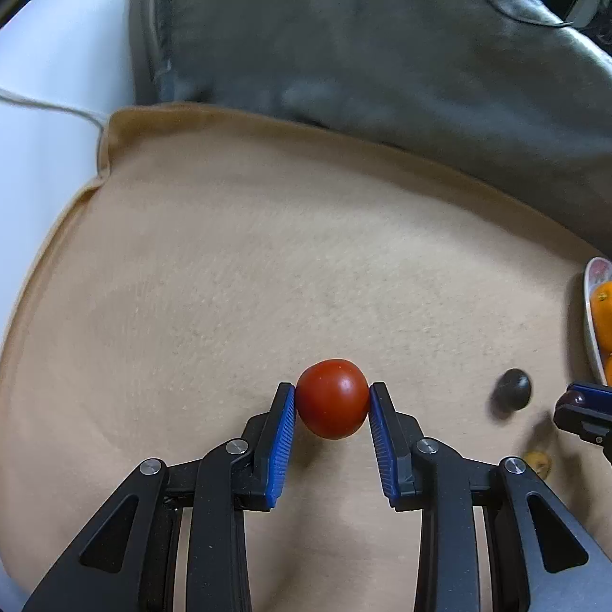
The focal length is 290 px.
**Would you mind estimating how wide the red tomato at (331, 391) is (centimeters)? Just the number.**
2.9

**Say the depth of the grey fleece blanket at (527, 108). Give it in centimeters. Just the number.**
13.6

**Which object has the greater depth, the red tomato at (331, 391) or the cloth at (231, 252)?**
cloth

